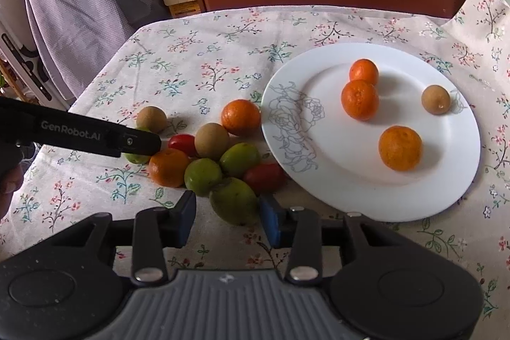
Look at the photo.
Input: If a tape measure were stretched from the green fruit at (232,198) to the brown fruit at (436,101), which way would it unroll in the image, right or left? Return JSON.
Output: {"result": "right"}
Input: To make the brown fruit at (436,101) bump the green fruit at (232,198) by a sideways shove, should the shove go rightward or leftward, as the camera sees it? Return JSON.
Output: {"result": "leftward"}
